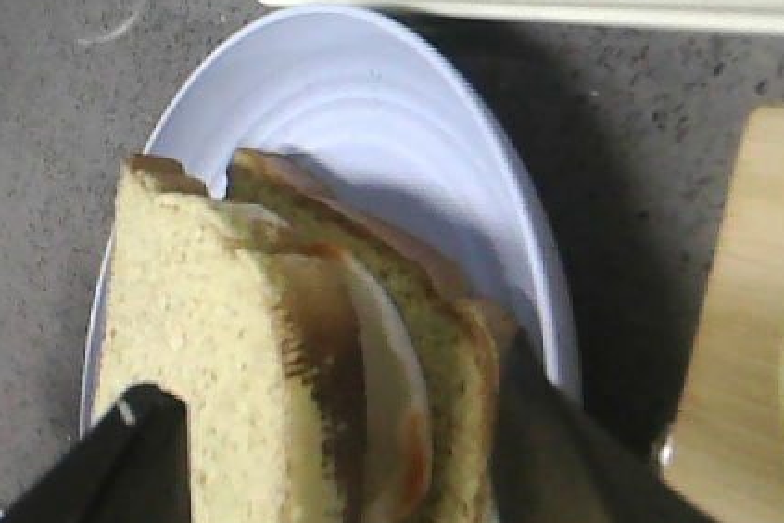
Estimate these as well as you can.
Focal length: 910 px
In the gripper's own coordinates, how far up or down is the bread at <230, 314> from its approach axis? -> Shift 2.4cm down.
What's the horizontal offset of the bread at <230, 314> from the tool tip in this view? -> 2.3cm to the left, more or less.
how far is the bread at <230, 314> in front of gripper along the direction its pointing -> Approx. 8.1cm.
